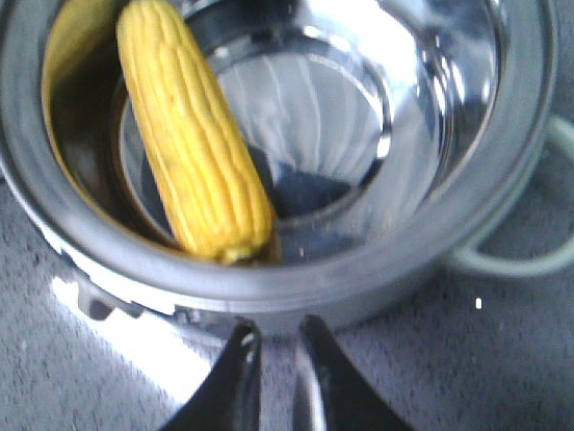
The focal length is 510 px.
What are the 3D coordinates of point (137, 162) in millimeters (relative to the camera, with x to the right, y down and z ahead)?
(-84, -30, 285)

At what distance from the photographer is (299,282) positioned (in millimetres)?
184

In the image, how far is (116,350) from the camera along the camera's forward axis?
1.018 ft

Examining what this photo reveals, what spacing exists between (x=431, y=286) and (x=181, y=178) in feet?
0.542

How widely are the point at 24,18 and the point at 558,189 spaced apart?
1.015 feet

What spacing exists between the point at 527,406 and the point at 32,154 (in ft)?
0.931

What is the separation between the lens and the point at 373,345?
0.992ft

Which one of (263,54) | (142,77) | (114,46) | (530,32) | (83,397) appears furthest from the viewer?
(263,54)

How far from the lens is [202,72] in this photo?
0.262 m

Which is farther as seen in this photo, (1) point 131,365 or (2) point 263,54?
(2) point 263,54

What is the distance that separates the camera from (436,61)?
0.911 ft

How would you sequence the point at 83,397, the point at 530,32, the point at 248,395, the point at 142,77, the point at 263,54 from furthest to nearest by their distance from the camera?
the point at 263,54
the point at 83,397
the point at 142,77
the point at 530,32
the point at 248,395

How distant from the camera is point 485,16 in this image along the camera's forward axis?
0.739 feet

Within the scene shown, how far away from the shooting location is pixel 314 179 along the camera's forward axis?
0.310 meters

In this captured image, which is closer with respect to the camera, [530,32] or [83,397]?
[530,32]

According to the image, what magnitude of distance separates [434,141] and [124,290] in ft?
0.607

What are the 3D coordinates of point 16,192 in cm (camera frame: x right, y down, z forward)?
(-10.5, -0.9, 19.6)

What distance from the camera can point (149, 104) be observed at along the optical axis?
0.253 meters

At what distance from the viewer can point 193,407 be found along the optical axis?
3.12 inches

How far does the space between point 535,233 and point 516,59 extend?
144 millimetres

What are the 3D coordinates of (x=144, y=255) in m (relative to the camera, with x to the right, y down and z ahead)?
(-0.054, 0.015, 0.192)

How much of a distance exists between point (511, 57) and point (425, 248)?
0.292 feet
